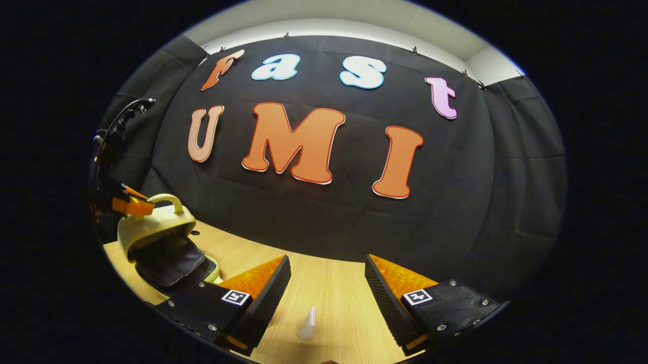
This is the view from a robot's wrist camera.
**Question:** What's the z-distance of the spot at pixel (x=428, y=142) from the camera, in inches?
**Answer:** 21.5 inches

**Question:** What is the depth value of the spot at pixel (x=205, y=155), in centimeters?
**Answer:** 59.6 centimeters

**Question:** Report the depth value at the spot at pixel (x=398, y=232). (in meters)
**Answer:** 0.613 meters

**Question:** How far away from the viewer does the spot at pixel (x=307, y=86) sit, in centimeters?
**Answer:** 54.2 centimeters

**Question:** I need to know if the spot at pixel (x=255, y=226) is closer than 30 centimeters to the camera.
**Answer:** no

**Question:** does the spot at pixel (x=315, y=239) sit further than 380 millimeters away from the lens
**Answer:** yes

